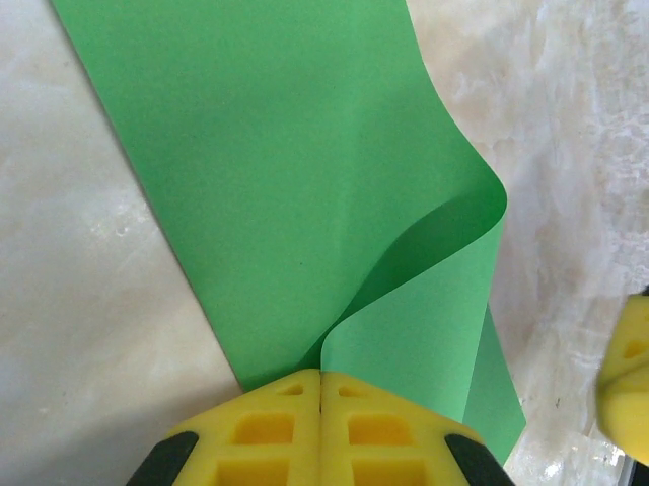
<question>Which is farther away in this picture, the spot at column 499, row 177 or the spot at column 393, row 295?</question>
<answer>The spot at column 499, row 177</answer>
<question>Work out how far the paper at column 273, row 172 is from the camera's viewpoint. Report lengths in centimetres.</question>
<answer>Roughly 8.9 cm</answer>
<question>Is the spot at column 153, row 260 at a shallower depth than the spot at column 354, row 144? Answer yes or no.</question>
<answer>Yes</answer>
